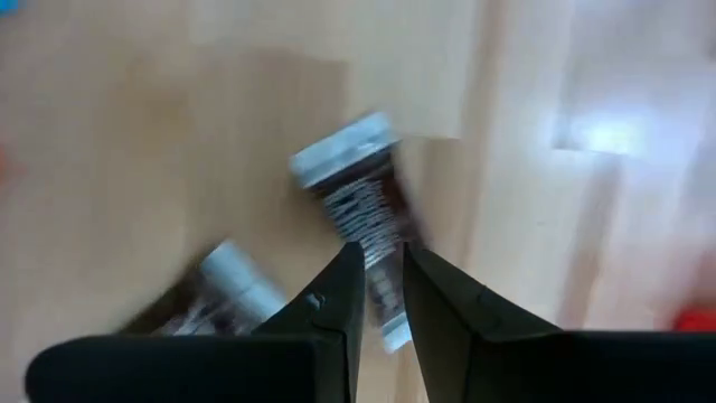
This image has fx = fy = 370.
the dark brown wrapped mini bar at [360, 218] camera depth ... 5 inches.
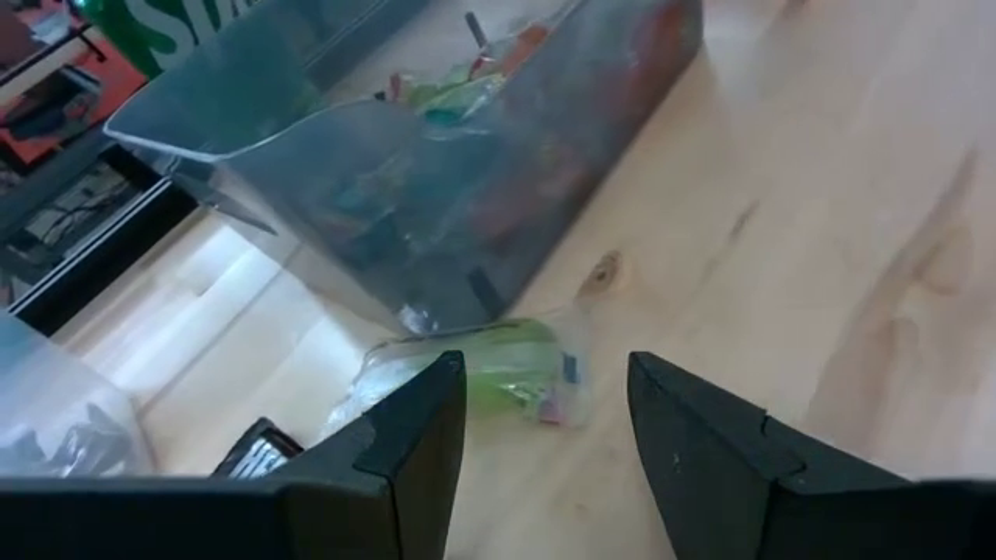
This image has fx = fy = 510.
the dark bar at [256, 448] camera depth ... 6 inches.
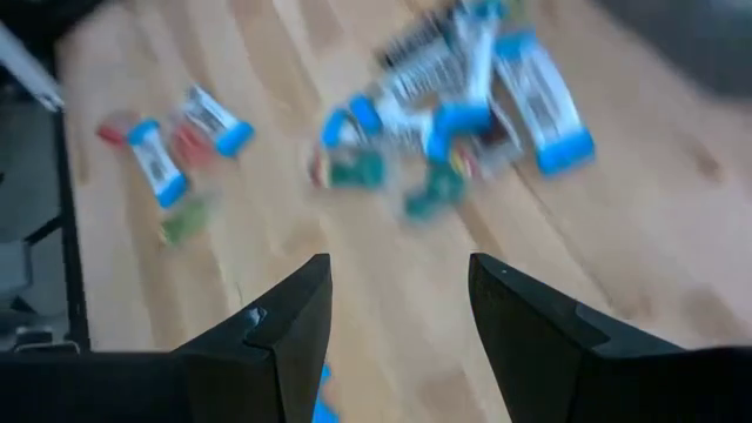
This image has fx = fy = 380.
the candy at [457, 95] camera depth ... 10 inches.
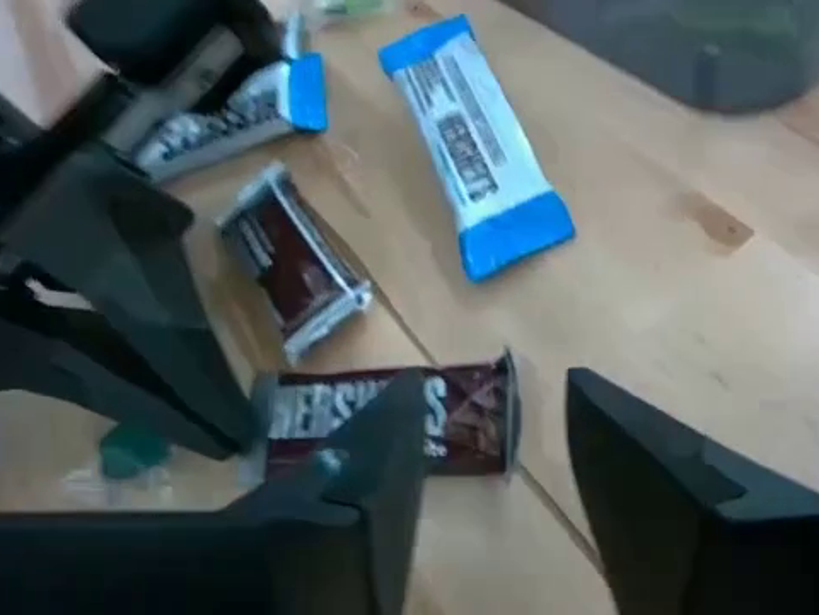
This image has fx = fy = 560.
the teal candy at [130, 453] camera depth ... 6 inches.
